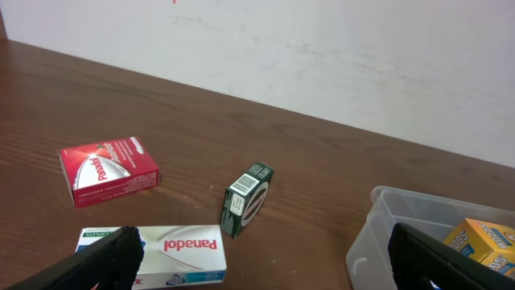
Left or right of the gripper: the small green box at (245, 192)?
Left.
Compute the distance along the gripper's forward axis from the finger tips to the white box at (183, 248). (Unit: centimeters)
9.9 centimeters.
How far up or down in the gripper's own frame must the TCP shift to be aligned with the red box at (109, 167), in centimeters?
Down: 7.7 centimeters.
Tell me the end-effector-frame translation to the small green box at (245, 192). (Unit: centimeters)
Left: 1.3 centimeters, then down: 8.5 centimeters, then forward: 14.3 centimeters.
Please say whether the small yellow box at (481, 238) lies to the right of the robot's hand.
Yes.
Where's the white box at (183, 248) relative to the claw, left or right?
Left.
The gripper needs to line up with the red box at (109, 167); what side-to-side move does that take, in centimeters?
Left: 16.6 centimeters.
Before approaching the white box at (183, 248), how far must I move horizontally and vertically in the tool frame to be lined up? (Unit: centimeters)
Left: 6.8 centimeters, then down: 11.4 centimeters.
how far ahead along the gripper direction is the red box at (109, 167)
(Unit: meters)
0.177 meters.
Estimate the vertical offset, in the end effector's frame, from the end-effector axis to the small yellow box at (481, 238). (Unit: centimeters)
Down: 12.3 centimeters.
